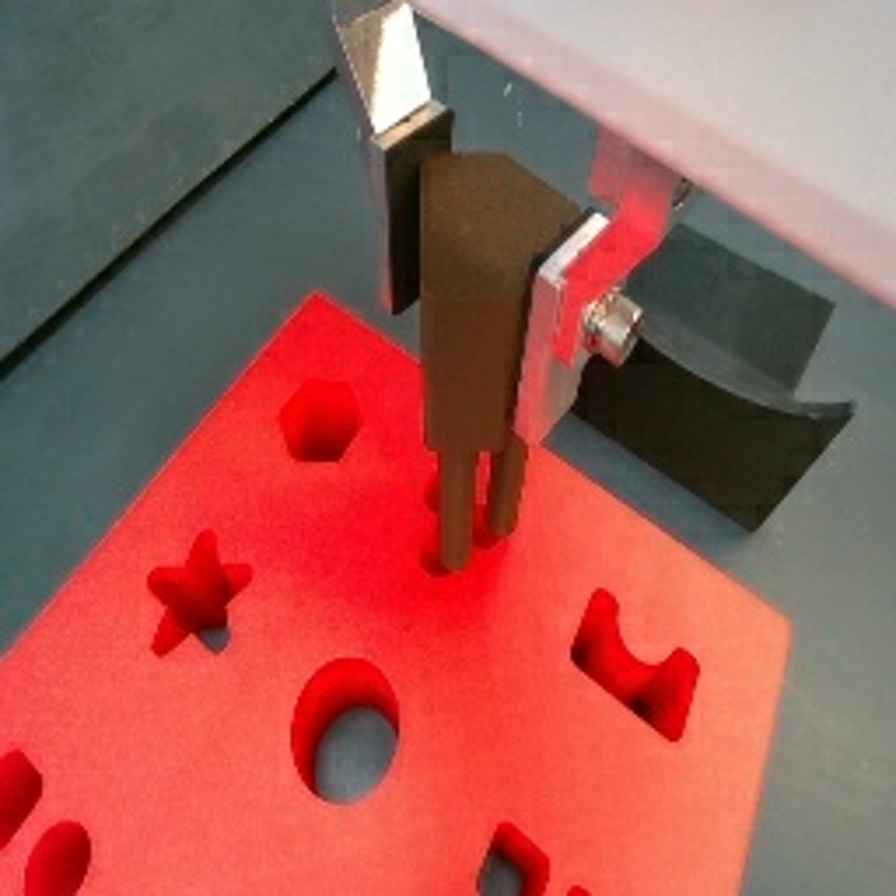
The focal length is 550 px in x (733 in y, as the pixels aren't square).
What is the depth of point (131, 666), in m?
0.18
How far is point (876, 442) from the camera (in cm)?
29.8
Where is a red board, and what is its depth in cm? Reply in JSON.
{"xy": [547, 740], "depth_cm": 18.0}
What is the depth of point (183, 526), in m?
0.21
